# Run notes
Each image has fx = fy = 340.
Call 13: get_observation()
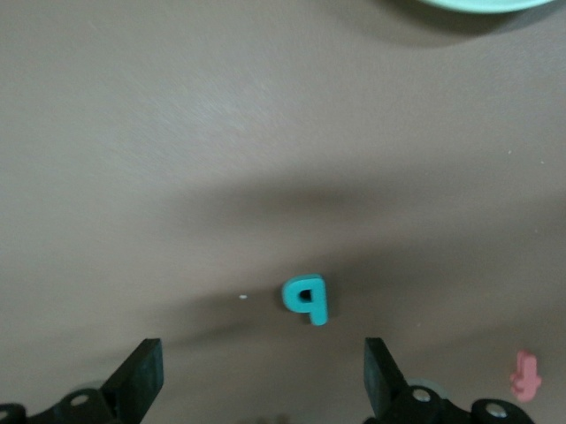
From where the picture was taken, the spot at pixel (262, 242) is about 21.3 centimetres away.
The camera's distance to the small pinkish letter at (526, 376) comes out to 23.5 centimetres.
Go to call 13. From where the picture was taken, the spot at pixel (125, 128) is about 19.7 centimetres away.
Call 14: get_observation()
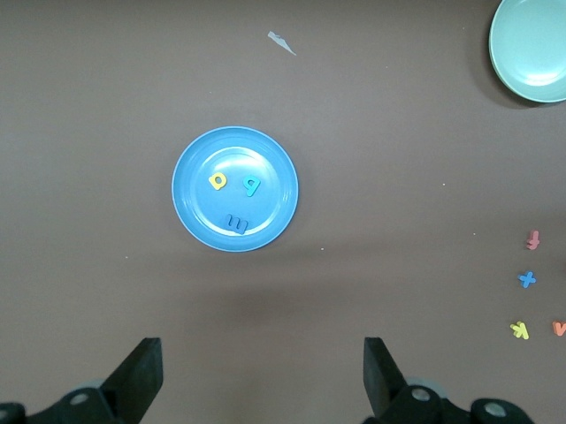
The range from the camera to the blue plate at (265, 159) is 55.2 centimetres.
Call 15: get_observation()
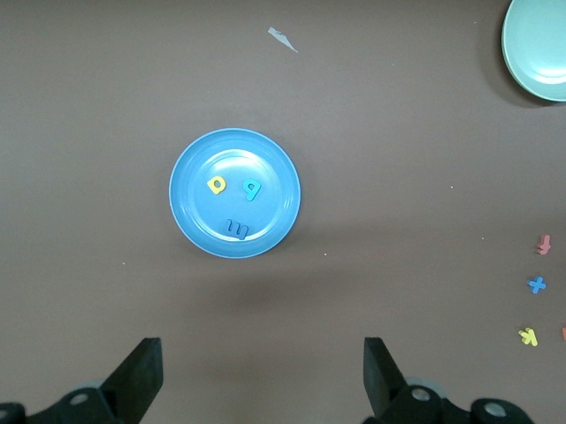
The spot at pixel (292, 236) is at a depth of 55.3 centimetres.
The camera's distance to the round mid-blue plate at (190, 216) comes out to 53.0 centimetres.
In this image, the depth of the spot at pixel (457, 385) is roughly 60.0 centimetres.
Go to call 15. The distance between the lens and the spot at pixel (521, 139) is 54.4 centimetres.
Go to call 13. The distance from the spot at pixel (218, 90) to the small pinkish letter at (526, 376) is 27.8 centimetres.
